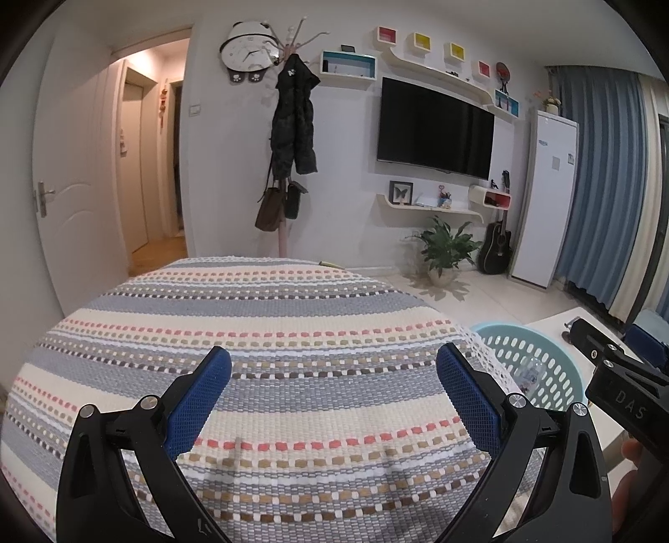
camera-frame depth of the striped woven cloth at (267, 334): 0.26 m.
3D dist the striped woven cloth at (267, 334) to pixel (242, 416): 0.10 m.
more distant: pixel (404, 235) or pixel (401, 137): Pixel (404, 235).
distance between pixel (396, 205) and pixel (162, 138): 2.86 m.
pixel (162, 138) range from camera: 2.28 m.
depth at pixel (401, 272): 2.10 m.
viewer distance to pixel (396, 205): 1.72 m.
